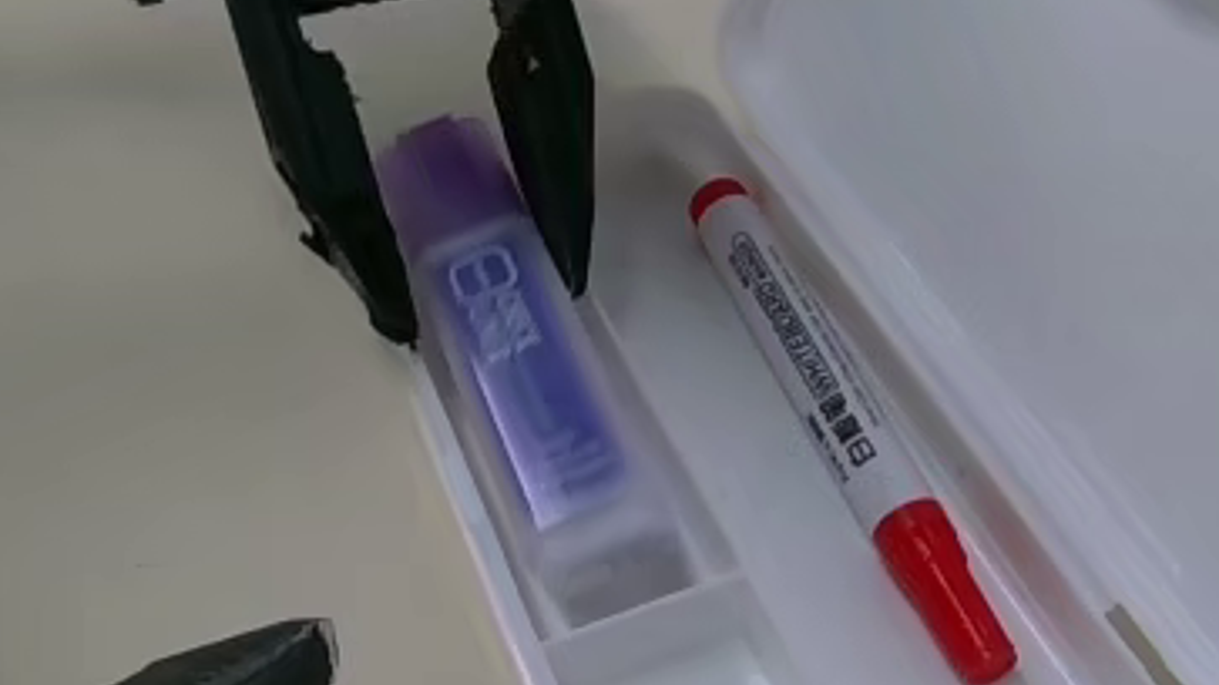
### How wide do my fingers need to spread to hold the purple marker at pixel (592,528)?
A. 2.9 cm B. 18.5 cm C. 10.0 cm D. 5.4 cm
A. 2.9 cm

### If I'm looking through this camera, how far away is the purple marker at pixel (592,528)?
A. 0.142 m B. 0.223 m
B. 0.223 m

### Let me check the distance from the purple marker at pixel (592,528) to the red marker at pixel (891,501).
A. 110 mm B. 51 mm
B. 51 mm

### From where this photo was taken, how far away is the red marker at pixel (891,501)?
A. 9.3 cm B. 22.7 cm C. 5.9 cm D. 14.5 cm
B. 22.7 cm

